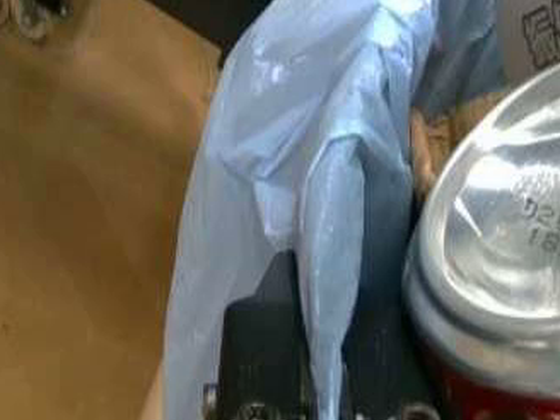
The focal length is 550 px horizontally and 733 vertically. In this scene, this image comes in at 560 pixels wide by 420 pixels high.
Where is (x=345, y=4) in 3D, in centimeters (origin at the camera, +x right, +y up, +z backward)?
(1.4, 3.4, -12.7)

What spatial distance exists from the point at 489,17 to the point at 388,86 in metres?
0.051

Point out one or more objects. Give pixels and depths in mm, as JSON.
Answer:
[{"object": "crinkly light-blue bag", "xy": [282, 215], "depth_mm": 122}]

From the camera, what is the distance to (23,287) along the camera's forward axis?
95.2cm

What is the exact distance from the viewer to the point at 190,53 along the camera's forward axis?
5.202ft

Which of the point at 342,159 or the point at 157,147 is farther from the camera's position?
the point at 157,147

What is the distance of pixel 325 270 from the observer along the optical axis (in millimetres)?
94

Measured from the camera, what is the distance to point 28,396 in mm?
855

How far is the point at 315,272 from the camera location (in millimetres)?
94

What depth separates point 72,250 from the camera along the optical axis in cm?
104.5

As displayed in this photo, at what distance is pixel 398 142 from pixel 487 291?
1.15 inches

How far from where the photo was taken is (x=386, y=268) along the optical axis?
0.382ft

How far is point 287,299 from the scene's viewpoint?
0.344 ft

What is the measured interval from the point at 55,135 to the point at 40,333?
1.245 feet

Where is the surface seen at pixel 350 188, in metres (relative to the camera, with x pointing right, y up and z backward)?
(0.012, 0.003, -0.097)

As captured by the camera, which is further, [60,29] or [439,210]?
[60,29]

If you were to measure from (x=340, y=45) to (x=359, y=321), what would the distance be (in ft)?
0.153

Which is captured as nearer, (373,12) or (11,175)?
(373,12)
